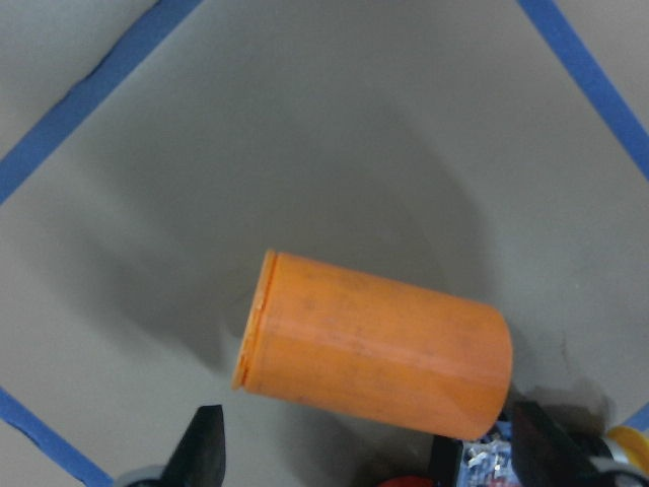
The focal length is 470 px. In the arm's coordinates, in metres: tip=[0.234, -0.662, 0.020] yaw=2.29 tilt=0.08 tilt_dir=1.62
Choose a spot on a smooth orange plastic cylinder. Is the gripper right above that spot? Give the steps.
Smooth orange plastic cylinder: pixel (376, 345)
Where the gripper would land: (363, 414)
Gap right in the image ~ 0.001 m
Gap up in the image ~ 0.032 m
Image right, in the arm's axes = (cos(yaw), sin(yaw)) = (cos(2.29), sin(2.29)) = (-0.659, 0.752)
Image up, in the arm's axes = (-sin(yaw), cos(yaw)) = (-0.752, -0.659)
Move = gap right * image right + gap up * image up = 0.001 * (-0.659, 0.752) + 0.032 * (-0.752, -0.659) = (-0.025, -0.020) m
Target = tip + move = (0.234, -0.662) + (-0.025, -0.020) = (0.209, -0.682) m
Distance to move = sqrt((-0.025)**2 + (-0.020)**2) = 0.032 m
Lined up (within 0.02 m)? 0.032 >= 0.02, so no
